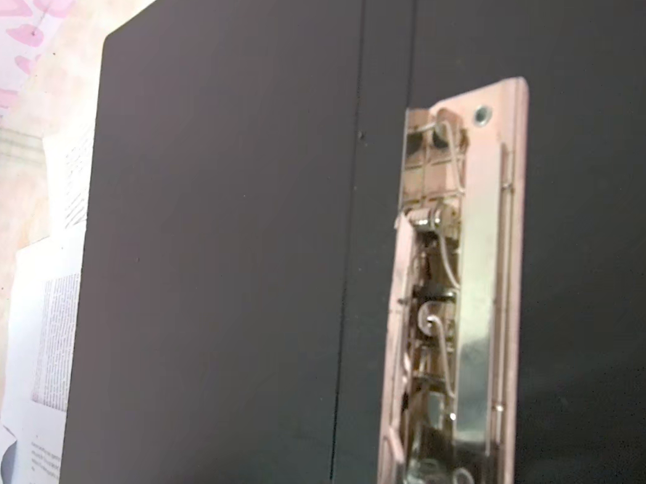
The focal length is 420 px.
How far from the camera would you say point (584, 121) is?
88 mm

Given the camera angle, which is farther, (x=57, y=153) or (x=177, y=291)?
(x=57, y=153)

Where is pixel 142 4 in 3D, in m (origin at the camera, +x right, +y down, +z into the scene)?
(-0.115, -0.145, 0.297)

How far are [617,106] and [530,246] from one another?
0.108ft

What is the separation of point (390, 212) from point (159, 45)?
200 millimetres

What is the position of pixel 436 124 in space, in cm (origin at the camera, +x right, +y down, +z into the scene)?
(3.2, -3.0, 11.3)

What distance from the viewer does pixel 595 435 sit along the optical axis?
0.076 metres

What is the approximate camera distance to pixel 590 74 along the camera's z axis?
88 millimetres

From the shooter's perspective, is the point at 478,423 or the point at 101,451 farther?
the point at 101,451

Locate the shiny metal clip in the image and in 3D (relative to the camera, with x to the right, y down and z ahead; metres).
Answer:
(463,294), at (0.035, 0.012, 0.099)

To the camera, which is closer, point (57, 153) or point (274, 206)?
point (274, 206)

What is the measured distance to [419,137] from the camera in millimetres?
116

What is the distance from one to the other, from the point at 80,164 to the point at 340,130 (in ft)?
0.902

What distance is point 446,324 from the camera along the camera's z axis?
0.330 feet

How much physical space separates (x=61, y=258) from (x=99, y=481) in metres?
0.172

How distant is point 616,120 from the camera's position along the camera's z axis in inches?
3.27

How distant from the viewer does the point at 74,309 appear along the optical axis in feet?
1.019

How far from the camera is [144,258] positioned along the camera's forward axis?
0.235 meters
